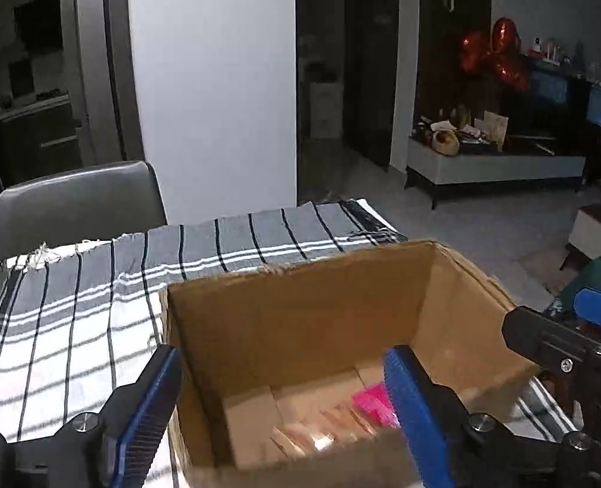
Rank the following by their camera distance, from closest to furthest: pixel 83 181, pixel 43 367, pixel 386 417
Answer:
pixel 386 417, pixel 43 367, pixel 83 181

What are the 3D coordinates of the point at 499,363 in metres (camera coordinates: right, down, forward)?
(0.156, 0.090, 0.243)

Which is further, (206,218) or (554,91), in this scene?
(554,91)

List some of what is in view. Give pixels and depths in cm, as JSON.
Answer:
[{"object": "black-and-white checked cloth", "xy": [62, 311], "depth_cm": 42.7}, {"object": "tan biscuit packet", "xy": [318, 439], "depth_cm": 28.7}]

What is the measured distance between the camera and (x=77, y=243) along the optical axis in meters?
0.60

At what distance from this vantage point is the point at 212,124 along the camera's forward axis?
128.6cm

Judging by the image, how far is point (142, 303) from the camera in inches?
17.75

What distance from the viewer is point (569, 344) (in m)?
0.10

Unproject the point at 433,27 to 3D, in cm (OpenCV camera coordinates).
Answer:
(90.2, -145.2, 202.3)

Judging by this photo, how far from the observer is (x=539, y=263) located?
1.82 metres

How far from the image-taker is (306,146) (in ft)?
11.06

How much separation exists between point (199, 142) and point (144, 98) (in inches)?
10.83

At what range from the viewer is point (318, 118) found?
341.2 centimetres

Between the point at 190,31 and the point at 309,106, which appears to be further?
the point at 309,106

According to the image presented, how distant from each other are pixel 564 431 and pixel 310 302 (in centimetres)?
31.2

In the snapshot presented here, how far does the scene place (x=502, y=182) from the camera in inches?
102.80

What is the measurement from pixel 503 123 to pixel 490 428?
8.981 ft

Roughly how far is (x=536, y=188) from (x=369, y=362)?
321.1 cm
